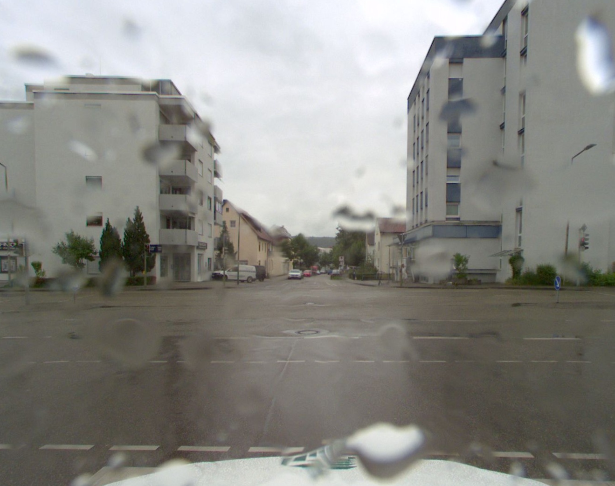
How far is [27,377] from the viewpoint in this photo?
7742 mm

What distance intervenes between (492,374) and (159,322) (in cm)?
1164

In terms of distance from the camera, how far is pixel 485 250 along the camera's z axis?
121ft

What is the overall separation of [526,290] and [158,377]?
24965 millimetres

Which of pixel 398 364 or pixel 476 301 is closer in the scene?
pixel 398 364

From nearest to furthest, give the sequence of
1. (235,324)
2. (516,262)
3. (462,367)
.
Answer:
(462,367) < (235,324) < (516,262)

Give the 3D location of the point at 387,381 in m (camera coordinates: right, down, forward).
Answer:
(1.25, 2.16, 6.93)

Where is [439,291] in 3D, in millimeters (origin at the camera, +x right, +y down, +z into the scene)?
(7899, 2912, 26827)

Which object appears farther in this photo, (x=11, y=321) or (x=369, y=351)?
(x=11, y=321)

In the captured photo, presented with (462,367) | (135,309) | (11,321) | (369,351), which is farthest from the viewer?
(135,309)

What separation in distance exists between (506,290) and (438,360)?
20.5 metres

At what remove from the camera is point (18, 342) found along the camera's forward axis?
40.7 ft

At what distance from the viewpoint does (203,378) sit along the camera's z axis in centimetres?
748

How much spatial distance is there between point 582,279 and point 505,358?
24071 mm

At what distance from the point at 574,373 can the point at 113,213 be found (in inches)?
1370

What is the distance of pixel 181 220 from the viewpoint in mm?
40448

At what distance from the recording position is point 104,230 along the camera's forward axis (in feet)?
109

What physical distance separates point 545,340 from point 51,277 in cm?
3562

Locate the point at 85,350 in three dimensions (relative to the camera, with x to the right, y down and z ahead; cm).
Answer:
(-531, 257, 1071)

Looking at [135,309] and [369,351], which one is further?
[135,309]

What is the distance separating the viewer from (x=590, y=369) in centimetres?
786

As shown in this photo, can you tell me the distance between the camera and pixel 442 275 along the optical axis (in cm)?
3712

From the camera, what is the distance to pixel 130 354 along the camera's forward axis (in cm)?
991
